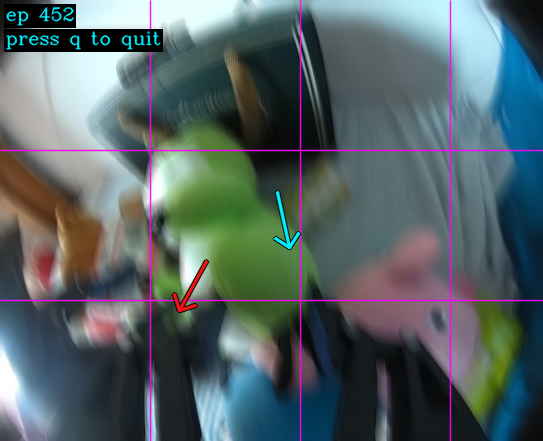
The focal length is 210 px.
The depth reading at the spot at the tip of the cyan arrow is 4.4 inches.
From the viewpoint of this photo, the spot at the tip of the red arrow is 6.0 inches away.
